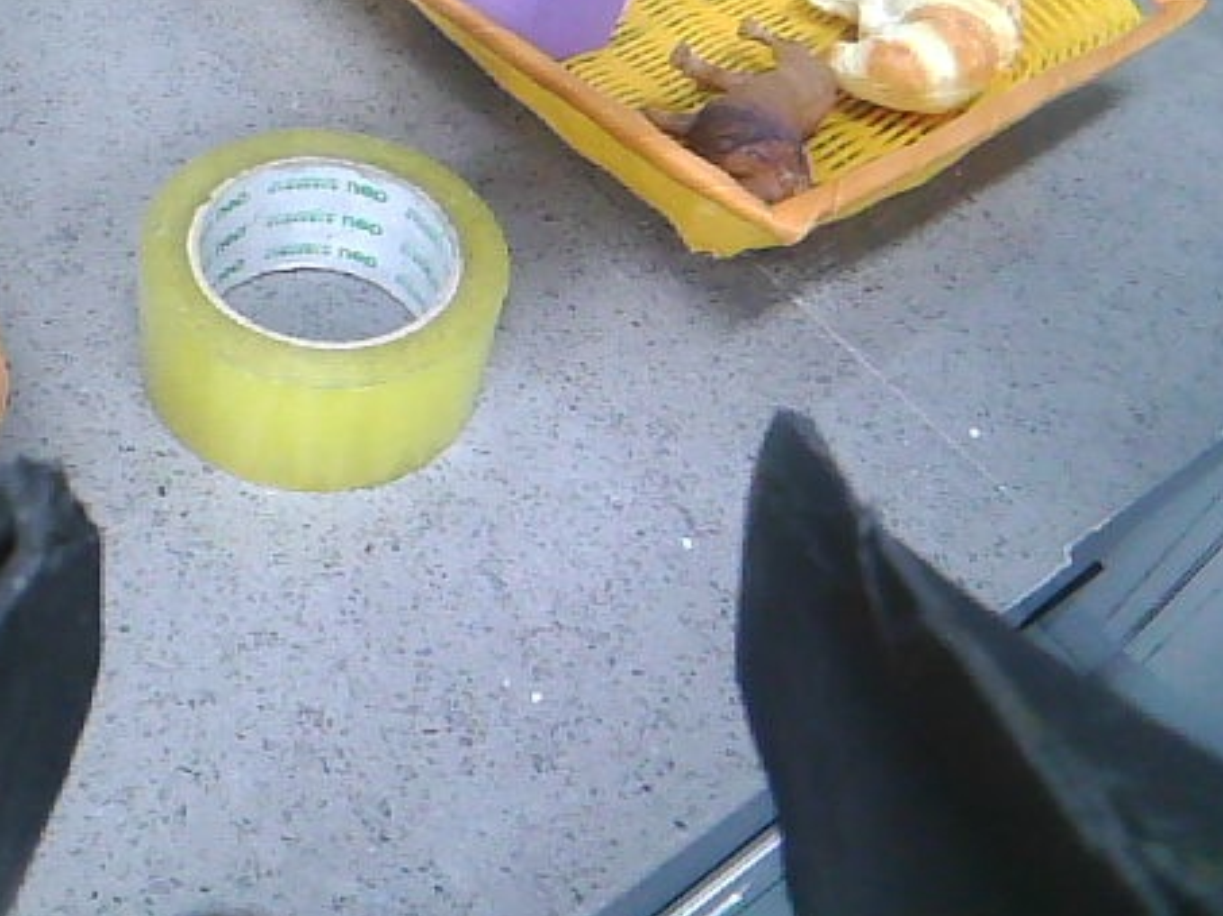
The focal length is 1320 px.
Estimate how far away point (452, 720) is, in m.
0.35
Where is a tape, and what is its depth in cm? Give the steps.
Pixel: (279, 409)
Endpoints: (141, 309), (498, 309)
Size in pixels = 498 - 141 = 357 px
Physical size ≈ 10.2 cm
Depth = focal length * physical size / size in pixels = 1320 * 10.2 / 357 = 37.7 cm
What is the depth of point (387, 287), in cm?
45.3
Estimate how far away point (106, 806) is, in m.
0.32
